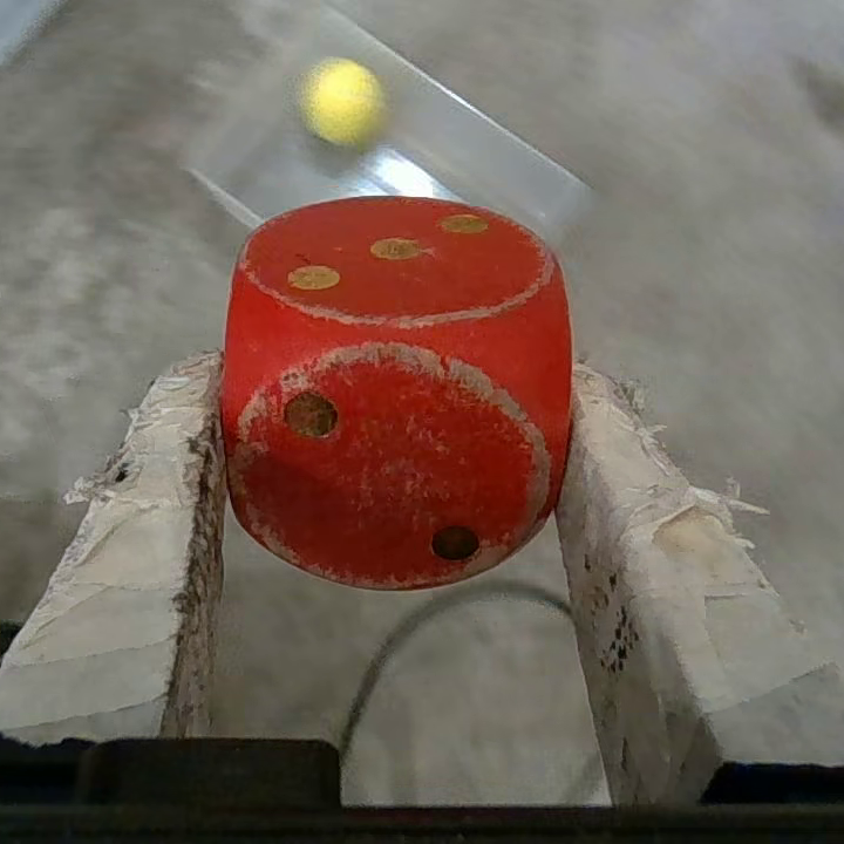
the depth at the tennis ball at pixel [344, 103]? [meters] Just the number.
0.618
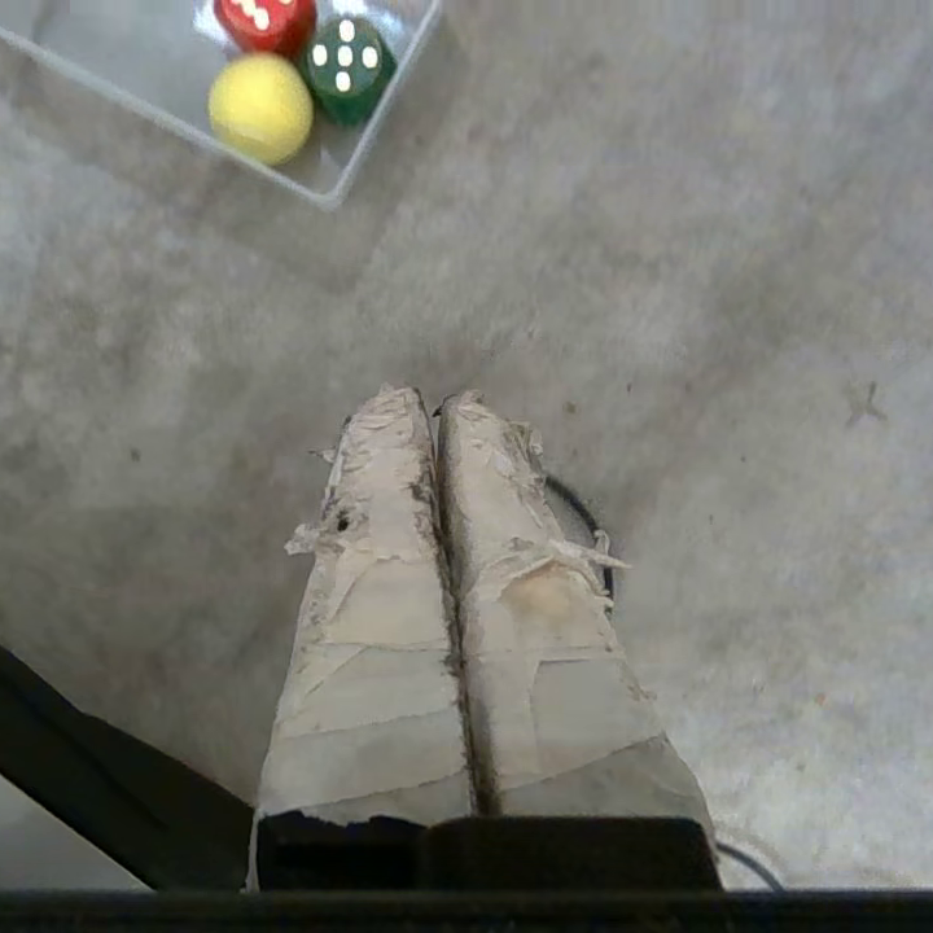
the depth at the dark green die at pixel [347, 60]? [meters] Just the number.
0.506
